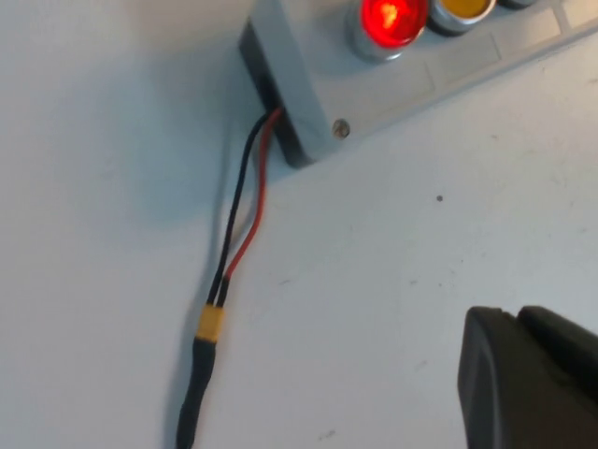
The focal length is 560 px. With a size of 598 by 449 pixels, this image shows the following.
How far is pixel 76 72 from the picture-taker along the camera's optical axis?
26.6 cm

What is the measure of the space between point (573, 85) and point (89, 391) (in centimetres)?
30.2

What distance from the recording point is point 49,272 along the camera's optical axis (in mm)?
257

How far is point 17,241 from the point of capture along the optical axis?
255 mm

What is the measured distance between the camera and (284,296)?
281mm

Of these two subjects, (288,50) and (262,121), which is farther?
(262,121)

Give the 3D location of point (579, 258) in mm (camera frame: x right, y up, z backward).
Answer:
(161, -15, -320)

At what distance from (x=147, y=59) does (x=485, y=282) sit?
20.8 cm

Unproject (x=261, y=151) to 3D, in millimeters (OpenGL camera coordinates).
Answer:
(-16, 40, -279)

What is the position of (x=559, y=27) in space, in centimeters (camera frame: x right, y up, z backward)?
(11.5, 8.8, -24.7)

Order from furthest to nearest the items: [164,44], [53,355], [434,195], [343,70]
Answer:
[434,195] → [164,44] → [53,355] → [343,70]

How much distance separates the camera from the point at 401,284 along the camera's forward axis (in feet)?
0.970

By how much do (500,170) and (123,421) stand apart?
231 mm

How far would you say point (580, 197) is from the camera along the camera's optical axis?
32.2 cm

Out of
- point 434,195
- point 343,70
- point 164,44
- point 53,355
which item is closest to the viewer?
point 343,70

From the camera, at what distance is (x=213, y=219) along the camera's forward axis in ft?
0.903

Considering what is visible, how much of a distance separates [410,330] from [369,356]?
26mm

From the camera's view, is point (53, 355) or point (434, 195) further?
point (434, 195)

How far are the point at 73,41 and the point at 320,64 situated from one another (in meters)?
0.124

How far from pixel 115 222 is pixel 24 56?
8.6 cm

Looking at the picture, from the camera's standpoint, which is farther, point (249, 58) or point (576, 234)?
point (576, 234)

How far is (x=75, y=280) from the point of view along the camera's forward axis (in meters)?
0.259

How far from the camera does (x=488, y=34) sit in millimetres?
237
